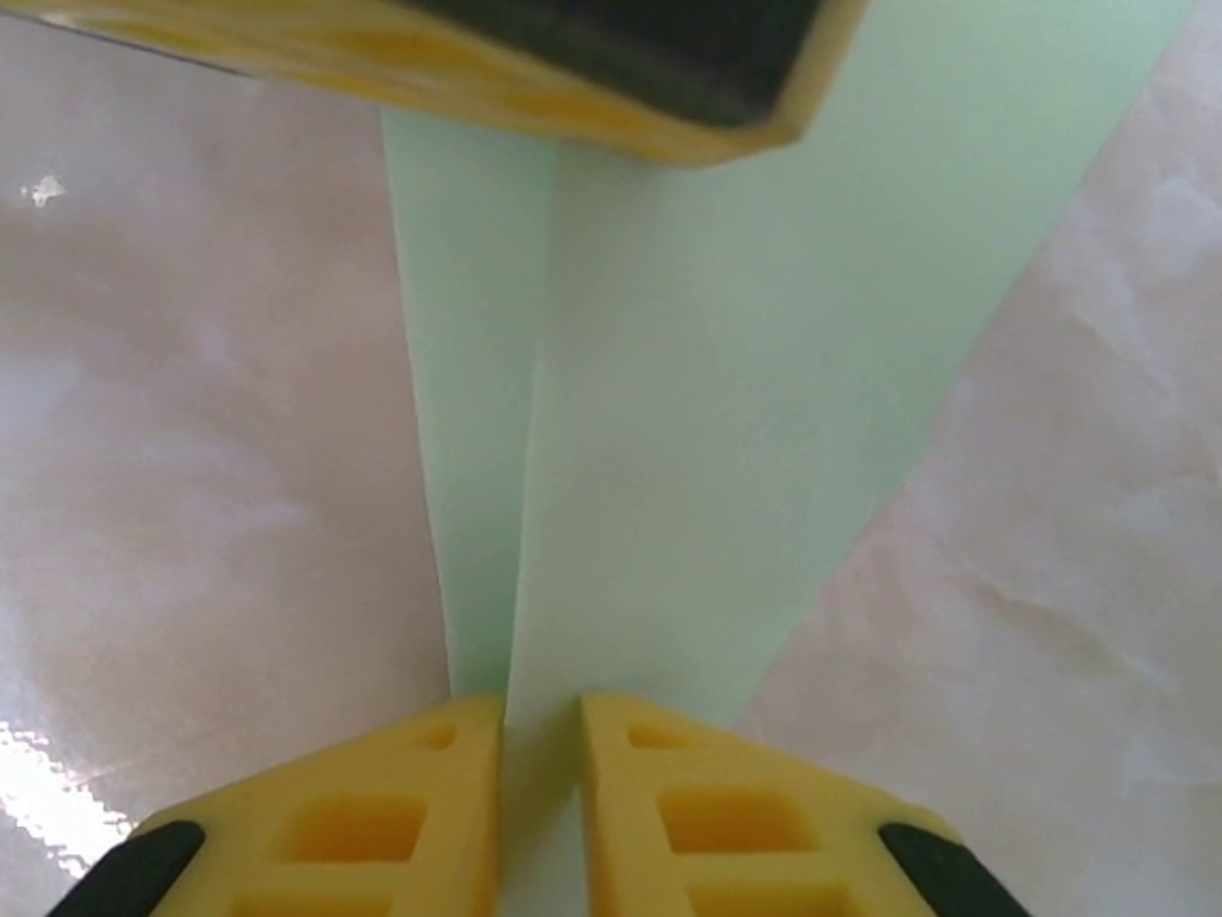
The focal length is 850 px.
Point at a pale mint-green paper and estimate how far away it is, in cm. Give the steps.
Location: (762, 323)
Edge pixels: (552, 211), (923, 437)
Size in pixels = √((923 - 552)² + (437 - 211)²) = 434 px
Physical size ≈ 5.8 cm
Depth = focal length × physical size / size in pixels = 850 × 5.8 / 434 = 11.4 cm
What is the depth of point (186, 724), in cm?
9.6
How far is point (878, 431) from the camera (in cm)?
11.2
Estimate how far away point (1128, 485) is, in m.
0.117
